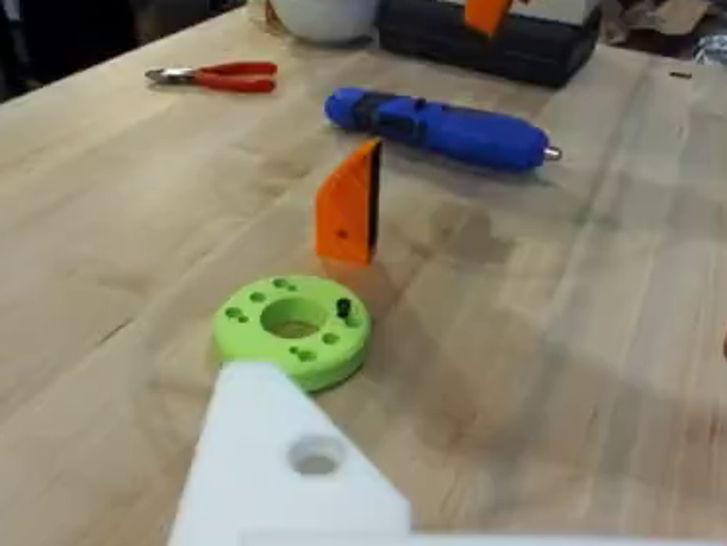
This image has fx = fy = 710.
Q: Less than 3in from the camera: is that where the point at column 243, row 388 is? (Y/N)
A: N
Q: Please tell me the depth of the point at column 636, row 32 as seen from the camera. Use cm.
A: 143.7cm
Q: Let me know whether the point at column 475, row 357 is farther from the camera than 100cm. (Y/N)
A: N
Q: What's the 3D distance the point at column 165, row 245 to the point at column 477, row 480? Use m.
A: 0.279m
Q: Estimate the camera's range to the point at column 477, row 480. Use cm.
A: 34.7cm
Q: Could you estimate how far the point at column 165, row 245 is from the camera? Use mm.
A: 507mm
